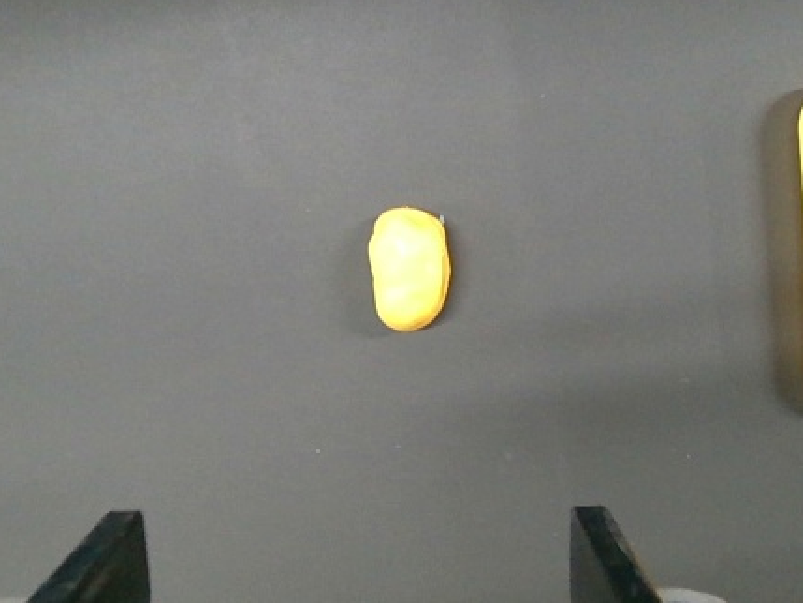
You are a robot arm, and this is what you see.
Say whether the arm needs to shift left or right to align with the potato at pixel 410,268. Should be right.
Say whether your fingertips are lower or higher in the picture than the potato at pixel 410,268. In the picture, the fingertips appear lower than the potato at pixel 410,268.
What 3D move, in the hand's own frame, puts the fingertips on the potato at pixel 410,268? It's 0.013 m to the right, 0.039 m up and 0.376 m forward in the gripper's frame.
